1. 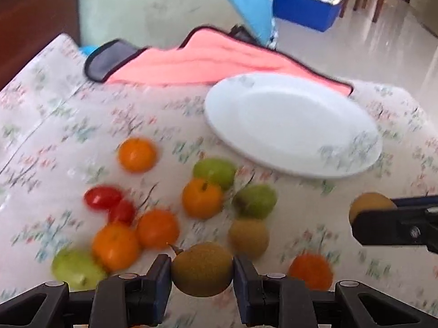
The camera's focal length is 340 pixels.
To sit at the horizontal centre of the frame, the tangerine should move right.
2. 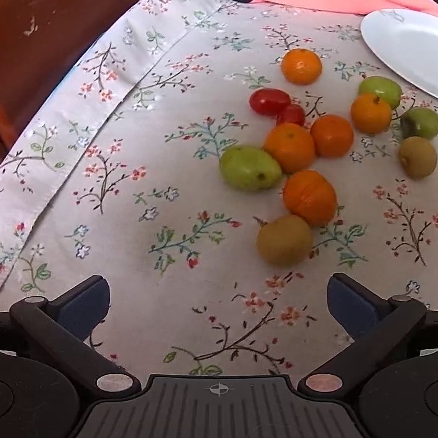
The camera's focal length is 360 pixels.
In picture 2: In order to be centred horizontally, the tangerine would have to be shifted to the left.
